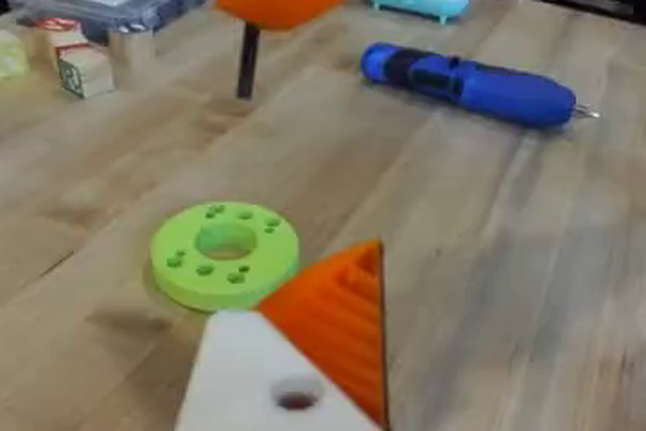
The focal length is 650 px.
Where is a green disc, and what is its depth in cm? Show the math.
Position in the image: (223, 246)
Opposite edges: (151, 255), (296, 255)
Apparent size = 296 - 151 = 145 px
Actual size ≈ 8.5 cm
Distance = focal length * actual size / apparent size = 650 * 8.5 / 145 = 38.1 cm
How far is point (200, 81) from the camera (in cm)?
60.6
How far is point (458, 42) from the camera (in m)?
0.758
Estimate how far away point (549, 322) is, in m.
0.406
